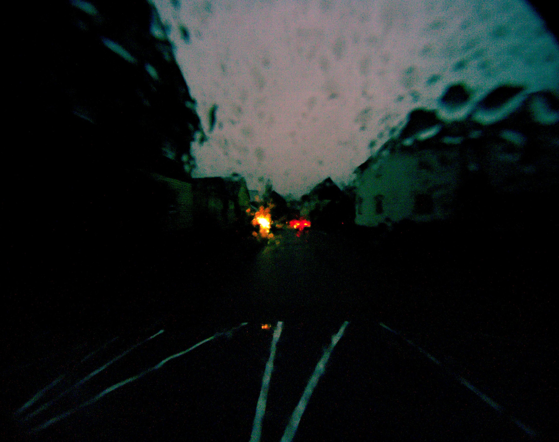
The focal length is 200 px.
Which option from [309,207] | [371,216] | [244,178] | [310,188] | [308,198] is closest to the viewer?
[371,216]

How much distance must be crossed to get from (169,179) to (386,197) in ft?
41.6

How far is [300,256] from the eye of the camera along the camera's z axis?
31.4 ft

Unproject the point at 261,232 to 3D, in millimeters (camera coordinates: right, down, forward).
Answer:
(-2713, 1303, 27349)

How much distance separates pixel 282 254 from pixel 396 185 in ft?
26.7

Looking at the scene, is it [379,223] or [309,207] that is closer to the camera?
[379,223]

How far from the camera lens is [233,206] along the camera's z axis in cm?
2149

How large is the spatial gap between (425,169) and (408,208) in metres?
2.44

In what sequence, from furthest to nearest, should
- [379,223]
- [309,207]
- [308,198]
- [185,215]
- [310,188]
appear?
[308,198]
[309,207]
[310,188]
[379,223]
[185,215]

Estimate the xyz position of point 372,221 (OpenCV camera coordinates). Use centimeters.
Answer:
(689, -9, 1474)

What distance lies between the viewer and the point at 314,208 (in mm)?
41345

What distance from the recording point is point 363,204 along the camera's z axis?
16378 millimetres

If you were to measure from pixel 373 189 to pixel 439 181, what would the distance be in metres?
3.99

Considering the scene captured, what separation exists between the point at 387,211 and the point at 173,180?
12662mm

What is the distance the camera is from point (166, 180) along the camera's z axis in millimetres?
9610

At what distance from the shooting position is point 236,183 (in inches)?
1236

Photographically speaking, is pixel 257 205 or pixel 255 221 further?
pixel 257 205

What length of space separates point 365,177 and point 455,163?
233 inches

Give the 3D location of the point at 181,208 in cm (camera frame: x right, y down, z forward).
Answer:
(-556, -82, 1101)

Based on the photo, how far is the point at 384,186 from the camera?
12.8 meters

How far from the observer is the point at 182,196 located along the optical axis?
1107 centimetres

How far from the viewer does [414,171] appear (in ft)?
37.8

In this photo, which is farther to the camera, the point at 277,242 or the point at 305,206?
the point at 305,206
